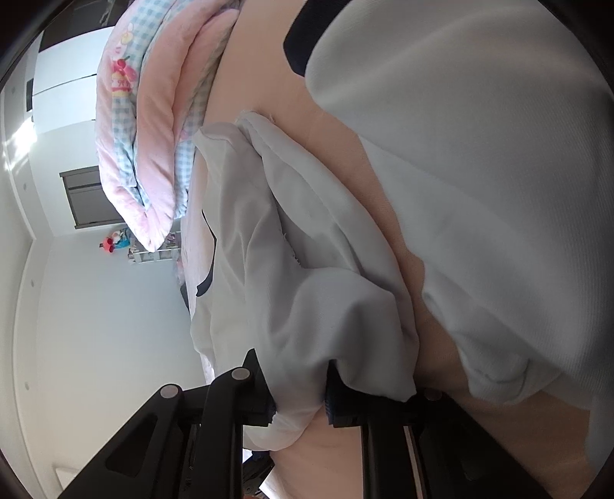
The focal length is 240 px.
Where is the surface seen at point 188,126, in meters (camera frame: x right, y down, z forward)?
(-0.334, -0.398, 0.520)

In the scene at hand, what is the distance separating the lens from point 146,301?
6.912ft

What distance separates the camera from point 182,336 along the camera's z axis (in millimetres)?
2068

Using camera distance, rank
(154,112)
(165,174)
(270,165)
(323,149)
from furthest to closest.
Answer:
(165,174) > (154,112) > (270,165) > (323,149)

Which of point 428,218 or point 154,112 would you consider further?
point 154,112

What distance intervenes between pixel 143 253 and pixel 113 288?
0.56m

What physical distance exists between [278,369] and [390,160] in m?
0.08

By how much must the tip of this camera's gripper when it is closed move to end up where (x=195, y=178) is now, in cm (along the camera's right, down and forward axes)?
(-31.5, -28.8, 45.2)

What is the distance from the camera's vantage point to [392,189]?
6.8cm

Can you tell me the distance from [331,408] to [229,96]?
357mm

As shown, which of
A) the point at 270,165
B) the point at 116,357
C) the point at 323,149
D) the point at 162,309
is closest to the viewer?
the point at 323,149

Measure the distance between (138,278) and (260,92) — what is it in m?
2.80

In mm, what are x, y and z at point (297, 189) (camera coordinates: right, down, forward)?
(-4, -36, 106)

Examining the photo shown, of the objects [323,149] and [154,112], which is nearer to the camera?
[323,149]

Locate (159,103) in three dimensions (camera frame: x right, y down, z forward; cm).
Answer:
(-34.3, -38.3, 36.9)

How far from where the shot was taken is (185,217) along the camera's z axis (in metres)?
0.95

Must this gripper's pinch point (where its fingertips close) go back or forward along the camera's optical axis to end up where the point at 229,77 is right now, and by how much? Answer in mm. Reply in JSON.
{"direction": "forward", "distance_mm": 126}

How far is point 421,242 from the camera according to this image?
6.2 centimetres

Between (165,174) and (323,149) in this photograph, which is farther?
(165,174)

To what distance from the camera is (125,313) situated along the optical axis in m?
1.91

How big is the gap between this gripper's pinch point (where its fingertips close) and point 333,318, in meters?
0.06

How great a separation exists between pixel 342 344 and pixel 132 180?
0.84 meters

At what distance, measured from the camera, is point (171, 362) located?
1853 millimetres

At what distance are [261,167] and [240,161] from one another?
14mm

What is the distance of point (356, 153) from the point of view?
8.1 cm

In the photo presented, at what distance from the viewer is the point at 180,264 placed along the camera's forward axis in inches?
89.57

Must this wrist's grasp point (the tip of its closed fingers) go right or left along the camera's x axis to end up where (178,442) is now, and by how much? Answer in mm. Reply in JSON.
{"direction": "left", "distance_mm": 40}
